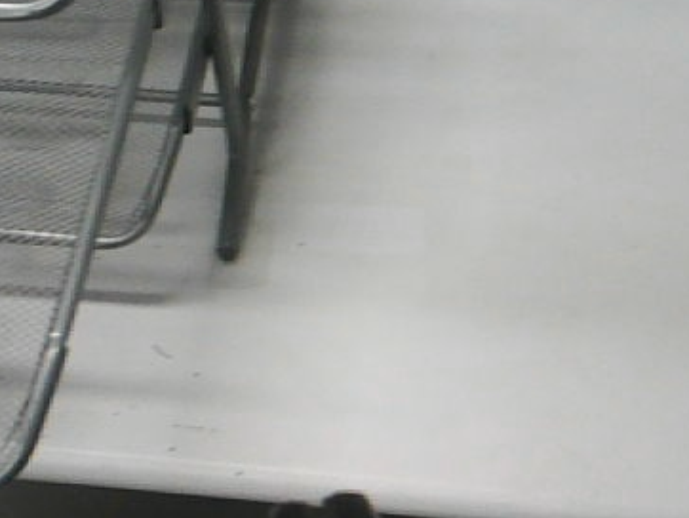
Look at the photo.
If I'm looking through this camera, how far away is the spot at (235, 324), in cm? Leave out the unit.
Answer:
43.9
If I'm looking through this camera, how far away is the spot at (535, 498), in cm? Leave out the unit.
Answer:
38.4
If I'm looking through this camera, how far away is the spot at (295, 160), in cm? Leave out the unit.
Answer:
49.3
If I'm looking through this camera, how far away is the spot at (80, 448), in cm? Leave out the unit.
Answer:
40.7
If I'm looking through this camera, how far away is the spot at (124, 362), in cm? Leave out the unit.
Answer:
43.1
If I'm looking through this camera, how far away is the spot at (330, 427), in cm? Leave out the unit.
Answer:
40.7
